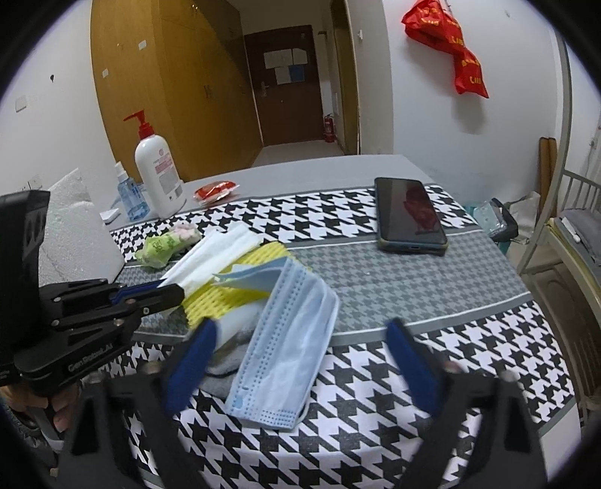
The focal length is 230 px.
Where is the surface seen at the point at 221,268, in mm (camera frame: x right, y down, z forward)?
(-71, 11, 196)

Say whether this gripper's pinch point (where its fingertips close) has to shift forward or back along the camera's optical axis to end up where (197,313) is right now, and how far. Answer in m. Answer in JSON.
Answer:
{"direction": "forward", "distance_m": 0.040}

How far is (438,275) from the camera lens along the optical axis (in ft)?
0.616

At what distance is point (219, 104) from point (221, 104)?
1.58 inches

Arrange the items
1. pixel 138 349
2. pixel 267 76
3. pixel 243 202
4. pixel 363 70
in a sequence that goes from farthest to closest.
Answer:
pixel 267 76, pixel 363 70, pixel 243 202, pixel 138 349

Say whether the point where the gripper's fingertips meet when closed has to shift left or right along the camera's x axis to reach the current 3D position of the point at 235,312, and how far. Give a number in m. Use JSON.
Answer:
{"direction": "left", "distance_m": 0.046}

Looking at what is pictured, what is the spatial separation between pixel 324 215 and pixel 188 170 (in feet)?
4.607

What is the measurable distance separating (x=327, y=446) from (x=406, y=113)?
1.329 meters

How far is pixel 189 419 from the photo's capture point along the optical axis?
0.118 m

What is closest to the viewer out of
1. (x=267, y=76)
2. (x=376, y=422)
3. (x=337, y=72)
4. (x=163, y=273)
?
(x=376, y=422)

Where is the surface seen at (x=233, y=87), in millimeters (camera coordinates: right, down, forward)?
(-791, -1969, 2087)

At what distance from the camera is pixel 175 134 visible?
3.741 ft

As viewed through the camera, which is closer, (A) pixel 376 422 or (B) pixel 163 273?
(A) pixel 376 422

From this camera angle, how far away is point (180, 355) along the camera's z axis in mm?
76

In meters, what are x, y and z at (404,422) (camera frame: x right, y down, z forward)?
(0.064, 0.103, 0.104)

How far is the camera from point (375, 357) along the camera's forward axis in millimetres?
143

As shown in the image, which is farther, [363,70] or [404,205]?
[363,70]

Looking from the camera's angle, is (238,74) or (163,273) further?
(238,74)

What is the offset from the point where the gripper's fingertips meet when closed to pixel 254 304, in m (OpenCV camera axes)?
(-0.033, -0.003, 0.024)

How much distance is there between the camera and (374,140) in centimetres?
141.7

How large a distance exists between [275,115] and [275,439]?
12.799 feet

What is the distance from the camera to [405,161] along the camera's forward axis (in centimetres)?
41.4

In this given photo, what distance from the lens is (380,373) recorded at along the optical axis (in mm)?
134

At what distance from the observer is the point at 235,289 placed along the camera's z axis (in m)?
0.177

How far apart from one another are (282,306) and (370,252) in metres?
0.142

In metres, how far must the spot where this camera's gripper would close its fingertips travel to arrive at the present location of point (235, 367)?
0.059

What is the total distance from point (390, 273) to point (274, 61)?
3.840 metres
